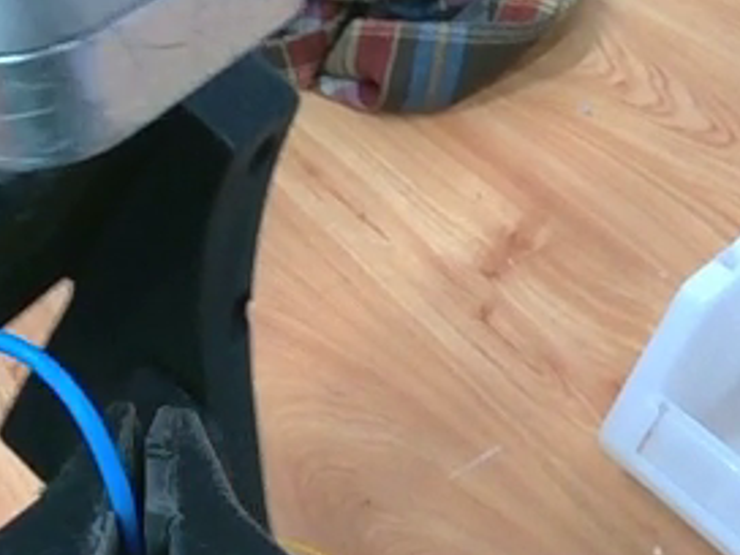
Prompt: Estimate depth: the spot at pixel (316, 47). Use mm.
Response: 560 millimeters

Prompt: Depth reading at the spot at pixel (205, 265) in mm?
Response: 177 millimeters

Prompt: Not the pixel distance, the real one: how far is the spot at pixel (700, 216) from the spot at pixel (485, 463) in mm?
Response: 137 millimeters

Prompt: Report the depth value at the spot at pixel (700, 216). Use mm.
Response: 492 millimeters

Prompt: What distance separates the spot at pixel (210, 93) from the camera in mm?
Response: 168 millimeters

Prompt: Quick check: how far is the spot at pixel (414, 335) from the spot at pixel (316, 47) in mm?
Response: 159 millimeters

